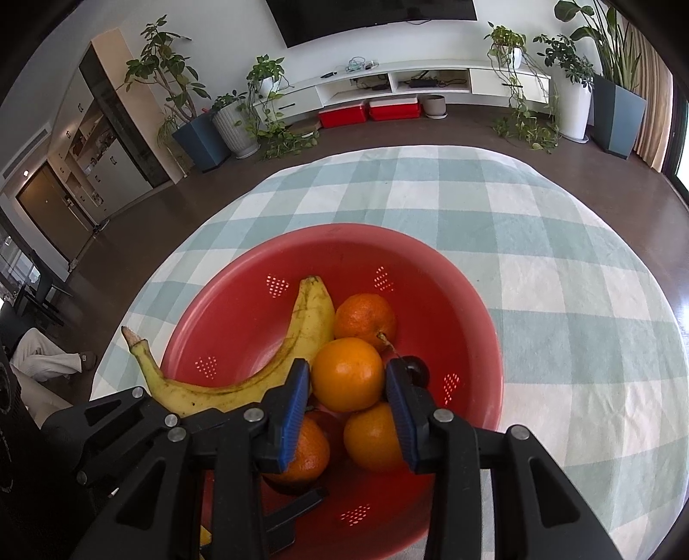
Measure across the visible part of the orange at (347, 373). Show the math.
Real size ≈ 3.5 cm
Endpoints: (347, 337), (347, 413)
Size in pixels = 413 − 337 = 76 px
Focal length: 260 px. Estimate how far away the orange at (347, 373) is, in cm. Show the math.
Depth = focal length × real size / size in pixels = 260 × 3.5 / 76 = 12.0 cm
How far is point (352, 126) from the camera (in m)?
1.64
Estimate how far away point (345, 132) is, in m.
1.58
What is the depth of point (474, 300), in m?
0.11
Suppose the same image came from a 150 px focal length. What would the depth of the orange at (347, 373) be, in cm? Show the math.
Depth = focal length × real size / size in pixels = 150 × 3.5 / 76 = 6.9 cm
